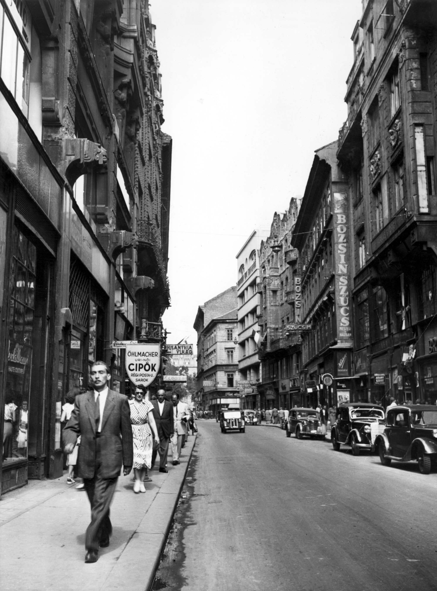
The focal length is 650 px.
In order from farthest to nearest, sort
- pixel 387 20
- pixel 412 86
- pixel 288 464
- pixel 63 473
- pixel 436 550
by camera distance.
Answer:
pixel 387 20, pixel 412 86, pixel 288 464, pixel 63 473, pixel 436 550

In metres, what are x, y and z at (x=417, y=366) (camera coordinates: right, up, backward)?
(8.18, -2.94, -26.95)

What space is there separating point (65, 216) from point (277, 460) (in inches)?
390

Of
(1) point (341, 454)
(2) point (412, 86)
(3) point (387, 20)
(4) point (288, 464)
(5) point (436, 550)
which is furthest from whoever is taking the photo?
(3) point (387, 20)

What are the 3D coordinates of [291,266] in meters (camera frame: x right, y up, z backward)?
(8.03, 3.16, -72.38)

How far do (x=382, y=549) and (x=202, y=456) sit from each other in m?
15.7

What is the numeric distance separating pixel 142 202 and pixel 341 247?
14.5 metres

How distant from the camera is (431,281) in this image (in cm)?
2616

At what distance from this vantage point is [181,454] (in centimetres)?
2156

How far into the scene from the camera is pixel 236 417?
4288 cm

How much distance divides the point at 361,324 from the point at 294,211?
33.1 metres

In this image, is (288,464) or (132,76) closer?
(288,464)

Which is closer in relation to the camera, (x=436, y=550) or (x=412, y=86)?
(x=436, y=550)

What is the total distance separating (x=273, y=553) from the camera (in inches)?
283

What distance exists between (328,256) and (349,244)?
4.78 m

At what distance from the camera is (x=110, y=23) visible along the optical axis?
21375 millimetres

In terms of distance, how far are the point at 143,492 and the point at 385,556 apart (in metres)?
5.39

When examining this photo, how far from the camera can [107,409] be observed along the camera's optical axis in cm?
671

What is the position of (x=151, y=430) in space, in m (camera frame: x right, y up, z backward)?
(-1.26, -2.51, -12.24)

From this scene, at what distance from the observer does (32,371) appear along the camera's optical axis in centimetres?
1257

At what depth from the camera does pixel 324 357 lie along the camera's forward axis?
4716 cm

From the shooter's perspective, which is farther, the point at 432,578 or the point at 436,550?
the point at 436,550

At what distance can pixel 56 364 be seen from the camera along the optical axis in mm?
13070
